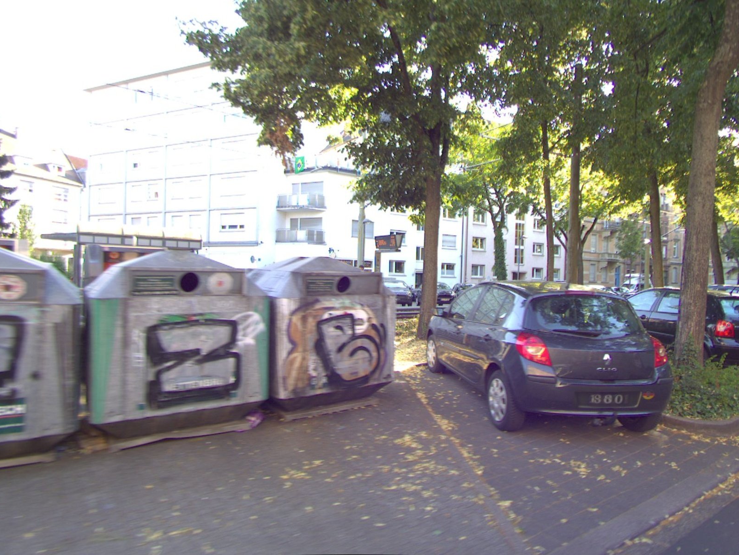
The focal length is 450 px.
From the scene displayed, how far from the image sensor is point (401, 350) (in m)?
9.07

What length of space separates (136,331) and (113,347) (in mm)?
196

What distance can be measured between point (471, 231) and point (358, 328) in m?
45.0

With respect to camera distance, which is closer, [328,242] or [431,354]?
[431,354]

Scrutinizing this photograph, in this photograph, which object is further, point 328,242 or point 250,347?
point 328,242

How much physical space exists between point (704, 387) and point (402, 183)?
6116mm

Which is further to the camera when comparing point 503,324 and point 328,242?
point 328,242

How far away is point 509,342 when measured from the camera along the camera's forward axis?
4.61 m

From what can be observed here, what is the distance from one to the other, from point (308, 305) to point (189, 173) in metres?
39.3

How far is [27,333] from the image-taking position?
3224 mm

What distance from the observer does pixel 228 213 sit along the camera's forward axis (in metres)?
38.0

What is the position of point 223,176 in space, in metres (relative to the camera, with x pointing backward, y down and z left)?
(-38.21, -8.17, 12.41)

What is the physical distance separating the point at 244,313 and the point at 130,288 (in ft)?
3.20

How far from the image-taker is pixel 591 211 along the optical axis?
33.7 meters

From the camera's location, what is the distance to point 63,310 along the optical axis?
133 inches

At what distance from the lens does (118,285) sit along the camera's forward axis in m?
3.63

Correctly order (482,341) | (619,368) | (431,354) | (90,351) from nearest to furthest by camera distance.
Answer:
(90,351)
(619,368)
(482,341)
(431,354)

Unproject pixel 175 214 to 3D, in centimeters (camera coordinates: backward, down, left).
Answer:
(-4032, -543, 1741)

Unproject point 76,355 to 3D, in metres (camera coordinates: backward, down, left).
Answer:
(-3.98, 0.67, 2.62)

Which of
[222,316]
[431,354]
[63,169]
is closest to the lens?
[222,316]

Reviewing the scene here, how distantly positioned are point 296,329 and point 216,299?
32.4 inches

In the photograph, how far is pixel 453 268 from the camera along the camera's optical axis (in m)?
47.0

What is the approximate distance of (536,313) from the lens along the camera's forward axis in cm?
450
